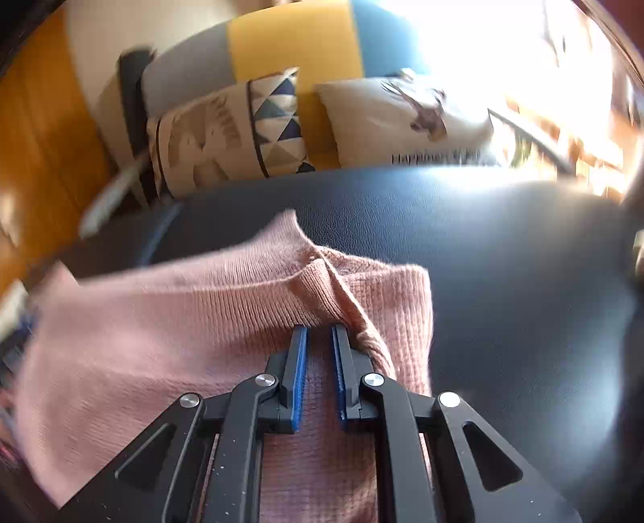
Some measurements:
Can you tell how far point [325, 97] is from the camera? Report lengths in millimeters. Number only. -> 550
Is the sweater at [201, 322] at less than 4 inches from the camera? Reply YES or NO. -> NO
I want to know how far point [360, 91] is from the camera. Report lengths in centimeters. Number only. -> 50.0
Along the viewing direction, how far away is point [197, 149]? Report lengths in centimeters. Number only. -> 59.0
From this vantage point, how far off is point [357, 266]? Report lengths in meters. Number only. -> 0.143
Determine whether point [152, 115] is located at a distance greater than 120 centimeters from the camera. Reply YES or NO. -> NO
